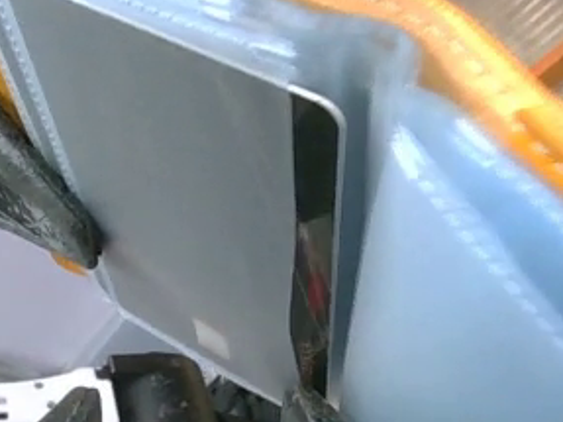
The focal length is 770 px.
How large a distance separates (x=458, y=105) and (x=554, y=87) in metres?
0.443

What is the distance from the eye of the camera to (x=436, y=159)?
0.251 feet

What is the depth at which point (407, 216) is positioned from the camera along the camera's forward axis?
0.080 m

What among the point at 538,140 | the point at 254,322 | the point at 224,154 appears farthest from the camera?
the point at 254,322

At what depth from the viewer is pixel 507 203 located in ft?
0.236

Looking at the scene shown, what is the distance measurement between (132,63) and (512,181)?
5.4 cm

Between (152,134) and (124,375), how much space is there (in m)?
0.366

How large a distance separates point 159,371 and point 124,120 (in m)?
0.372

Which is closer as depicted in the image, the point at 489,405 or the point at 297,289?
the point at 489,405

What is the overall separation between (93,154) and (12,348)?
2.330 ft

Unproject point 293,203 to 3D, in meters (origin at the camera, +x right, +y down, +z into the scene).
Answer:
(0.001, -0.001, 0.099)

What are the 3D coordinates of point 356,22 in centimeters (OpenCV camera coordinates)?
(0.8, -2.0, 8.6)

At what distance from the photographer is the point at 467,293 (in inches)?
2.97

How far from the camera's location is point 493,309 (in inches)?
2.88

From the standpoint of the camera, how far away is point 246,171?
0.335ft

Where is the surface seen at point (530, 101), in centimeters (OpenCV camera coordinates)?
(2.2, -1.0, 7.4)

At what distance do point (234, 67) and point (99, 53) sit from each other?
1.01 inches

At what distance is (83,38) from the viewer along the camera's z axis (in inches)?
4.21

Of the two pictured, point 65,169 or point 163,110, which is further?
point 65,169

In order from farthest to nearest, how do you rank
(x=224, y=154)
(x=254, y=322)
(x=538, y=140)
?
1. (x=254, y=322)
2. (x=224, y=154)
3. (x=538, y=140)

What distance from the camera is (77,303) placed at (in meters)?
0.770

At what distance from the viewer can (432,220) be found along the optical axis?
77mm

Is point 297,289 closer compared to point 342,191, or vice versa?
point 342,191
